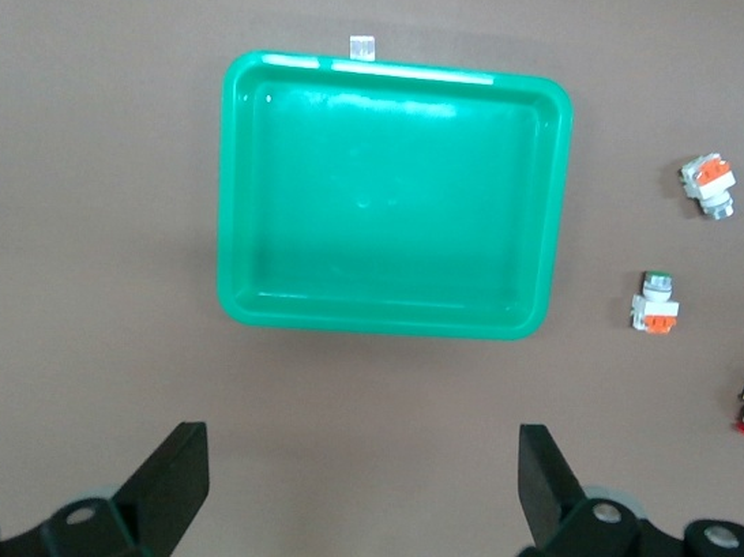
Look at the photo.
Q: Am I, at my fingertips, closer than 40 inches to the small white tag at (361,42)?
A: yes
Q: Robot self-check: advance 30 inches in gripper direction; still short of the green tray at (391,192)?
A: no
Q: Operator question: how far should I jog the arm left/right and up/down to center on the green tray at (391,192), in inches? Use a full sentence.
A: Depth aside, aligning with the green tray at (391,192) needs a move of 0.1 inches right and 2.9 inches up.
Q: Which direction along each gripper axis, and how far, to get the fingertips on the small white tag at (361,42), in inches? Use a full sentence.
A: Measured from the fingertips in the tool frame, the small white tag at (361,42) lies 1.0 inches left, 8.6 inches up and 14.4 inches forward.
